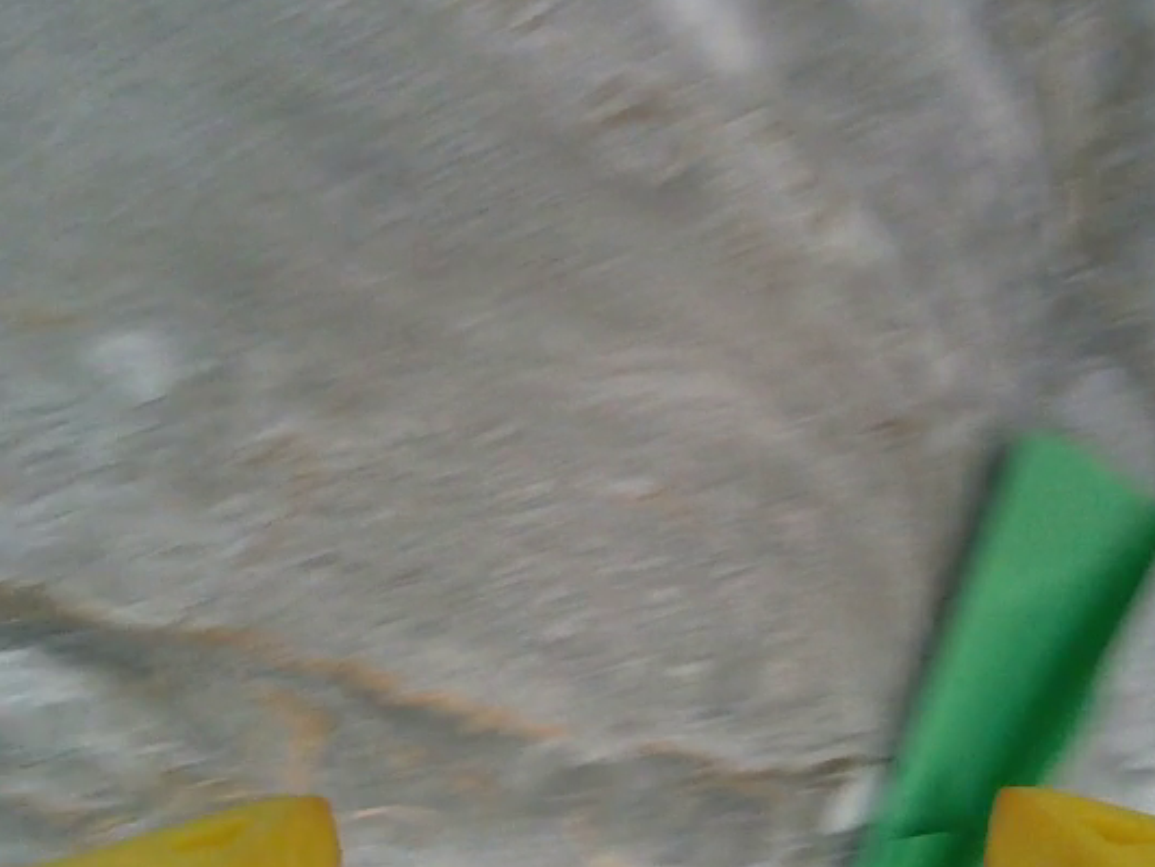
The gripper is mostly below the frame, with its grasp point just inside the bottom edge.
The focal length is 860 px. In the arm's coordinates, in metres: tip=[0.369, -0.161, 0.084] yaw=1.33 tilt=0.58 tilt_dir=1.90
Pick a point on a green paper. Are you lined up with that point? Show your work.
Green paper: pixel (1067, 546)
Going straight down, the gripper lands at: (472, 664)
Gap right in the image ≈ 0.162 m
Gap up in the image ≈ 0.008 m
Image right, in the arm's axes = (cos(yaw), sin(yaw)) = (cos(1.33), sin(1.33)) = (0.238, 0.971)
Image up, in the arm's axes = (-sin(yaw), cos(yaw)) = (-0.971, 0.238)
Move = gap right × image right + gap up × image up = 0.162 × (0.238, 0.971) + 0.008 × (-0.971, 0.238) = (0.031, 0.159) m
Goal = tip + move = (0.369, -0.161) + (0.031, 0.159) = (0.400, -0.002) m
Length of the move = √(0.031² + 0.159²) = 0.162 m
Lined up (within 0.02 m)? 0.162 ≥ 0.02, so no
